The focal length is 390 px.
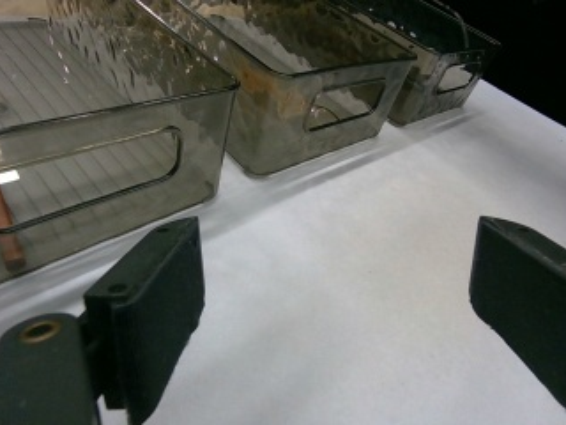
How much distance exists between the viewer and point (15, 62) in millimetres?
293

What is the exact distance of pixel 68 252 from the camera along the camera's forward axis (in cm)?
18.5

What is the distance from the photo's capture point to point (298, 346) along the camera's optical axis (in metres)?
0.182

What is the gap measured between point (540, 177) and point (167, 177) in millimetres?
367

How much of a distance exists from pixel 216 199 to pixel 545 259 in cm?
19.3

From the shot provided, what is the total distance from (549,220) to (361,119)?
0.188 m

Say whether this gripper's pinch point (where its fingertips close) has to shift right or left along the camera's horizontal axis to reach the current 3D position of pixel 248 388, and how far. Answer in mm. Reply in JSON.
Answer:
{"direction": "left", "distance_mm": 31}

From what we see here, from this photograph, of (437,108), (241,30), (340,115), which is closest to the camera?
(340,115)

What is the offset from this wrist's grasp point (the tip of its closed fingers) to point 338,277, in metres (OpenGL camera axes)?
(0.015, -0.030, -0.107)

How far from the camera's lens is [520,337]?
0.081 meters

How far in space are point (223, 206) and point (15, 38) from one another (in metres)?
0.237

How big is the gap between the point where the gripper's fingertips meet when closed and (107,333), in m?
0.068

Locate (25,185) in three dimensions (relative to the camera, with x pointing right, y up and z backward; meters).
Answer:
(-0.132, 0.014, -0.205)

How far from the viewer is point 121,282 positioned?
0.222 feet

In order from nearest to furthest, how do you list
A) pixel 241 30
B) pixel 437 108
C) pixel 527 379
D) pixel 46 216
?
pixel 46 216, pixel 527 379, pixel 437 108, pixel 241 30

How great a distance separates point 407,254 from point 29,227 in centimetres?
20.4

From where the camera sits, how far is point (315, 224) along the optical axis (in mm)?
246

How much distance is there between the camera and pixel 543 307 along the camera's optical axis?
7.4 cm

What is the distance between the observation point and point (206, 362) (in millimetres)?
168

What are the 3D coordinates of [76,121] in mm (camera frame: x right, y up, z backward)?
(-75, 33, -144)

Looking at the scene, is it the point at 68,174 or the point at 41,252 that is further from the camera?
the point at 68,174

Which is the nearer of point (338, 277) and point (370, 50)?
point (338, 277)

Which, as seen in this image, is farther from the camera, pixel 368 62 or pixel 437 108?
pixel 437 108

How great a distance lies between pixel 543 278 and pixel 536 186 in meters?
0.346

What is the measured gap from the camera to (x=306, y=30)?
1.221ft

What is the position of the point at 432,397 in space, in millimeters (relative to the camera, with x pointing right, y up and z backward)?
(72, -89, -179)

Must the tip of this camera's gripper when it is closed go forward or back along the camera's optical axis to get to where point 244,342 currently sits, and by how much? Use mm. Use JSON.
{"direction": "forward", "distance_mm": 66}
